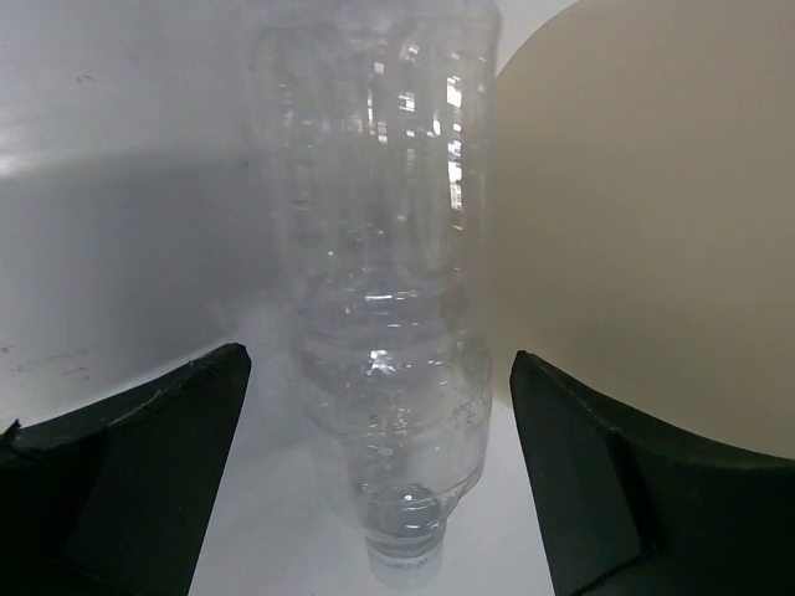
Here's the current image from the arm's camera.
[request] Please find the distance between the white cap and the gripper's fingertips. Use centimetres. Roughly is fine.
[reply] 15
